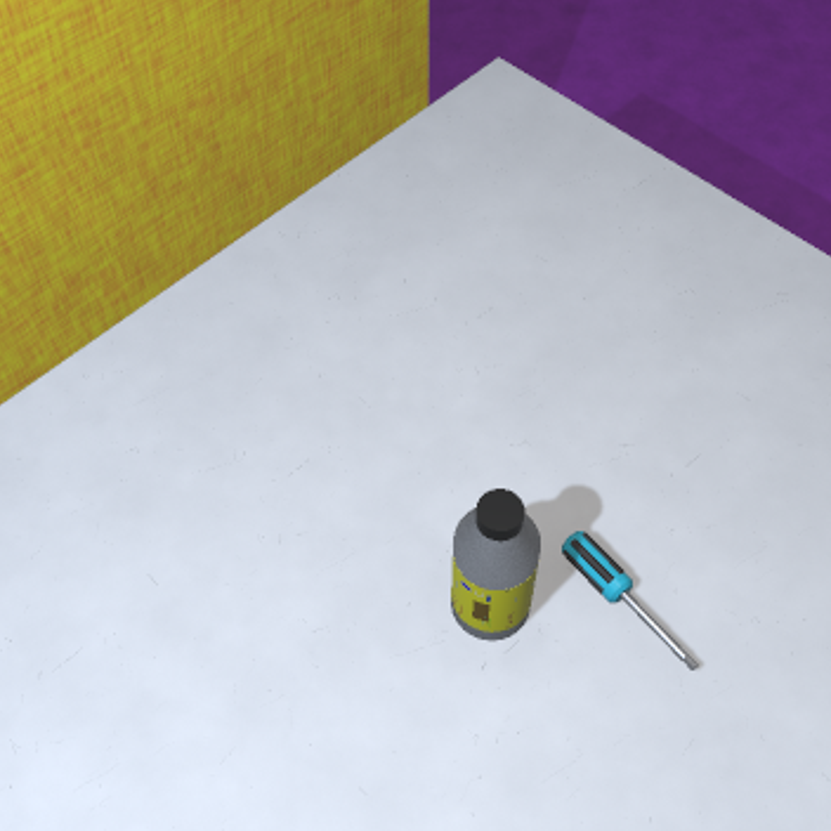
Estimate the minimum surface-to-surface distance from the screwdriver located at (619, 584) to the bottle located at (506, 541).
1.3 inches.
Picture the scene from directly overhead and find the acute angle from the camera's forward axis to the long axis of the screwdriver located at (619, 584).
37°.
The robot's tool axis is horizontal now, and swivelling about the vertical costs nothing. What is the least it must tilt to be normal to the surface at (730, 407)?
90°.
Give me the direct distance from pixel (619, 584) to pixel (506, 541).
5.1 inches.
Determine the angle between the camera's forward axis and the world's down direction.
34°.
